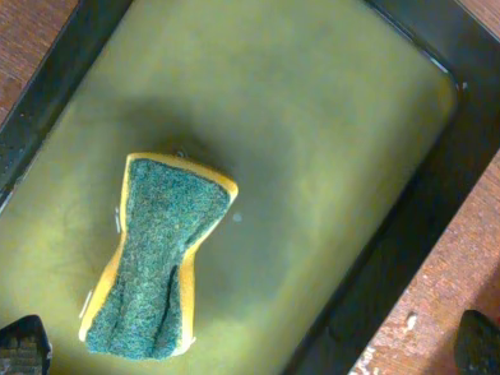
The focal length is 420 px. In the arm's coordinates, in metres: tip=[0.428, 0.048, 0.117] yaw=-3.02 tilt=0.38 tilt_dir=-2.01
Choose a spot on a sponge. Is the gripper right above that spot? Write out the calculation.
Sponge: pixel (179, 195)
Where the gripper would land: (208, 234)
Error right in the image ≈ -0.013 m
Error up in the image ≈ 0.019 m
Image right, in the arm's axes = (cos(yaw), sin(yaw)) = (cos(-3.02), sin(-3.02)) = (-0.993, -0.121)
Image up, in the arm's axes = (-sin(yaw), cos(yaw)) = (0.121, -0.993)
Move = error right * image right + error up * image up = -0.013 * (-0.993, -0.121) + 0.019 * (0.121, -0.993) = (0.015, -0.017) m
Target = tip + move = (0.428, 0.048) + (0.015, -0.017) = (0.443, 0.031) m
Distance to move = sqrt(0.015^2 + (-0.017)^2) = 0.023 m
Lined up (within 0.02 m)? 0.023 >= 0.02, so no
